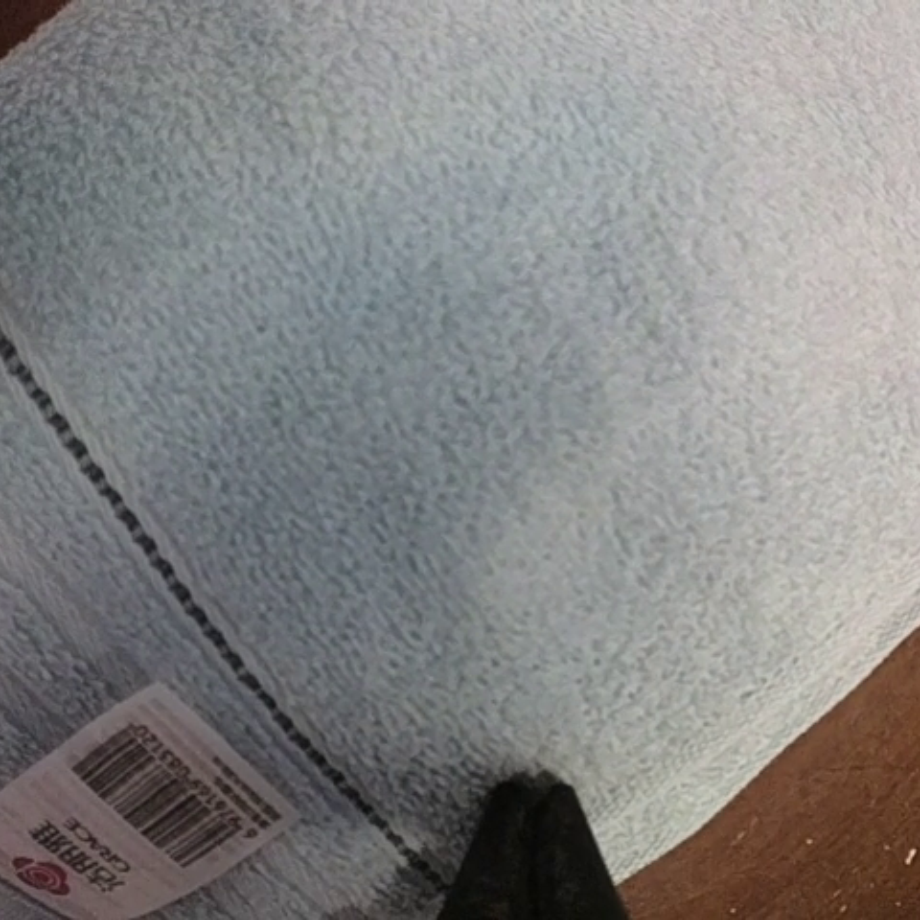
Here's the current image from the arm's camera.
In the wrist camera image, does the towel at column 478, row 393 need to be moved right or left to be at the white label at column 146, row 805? Left.
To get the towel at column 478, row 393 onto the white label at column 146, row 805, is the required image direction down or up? Down.
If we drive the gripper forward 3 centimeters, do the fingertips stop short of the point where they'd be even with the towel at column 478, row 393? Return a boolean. False
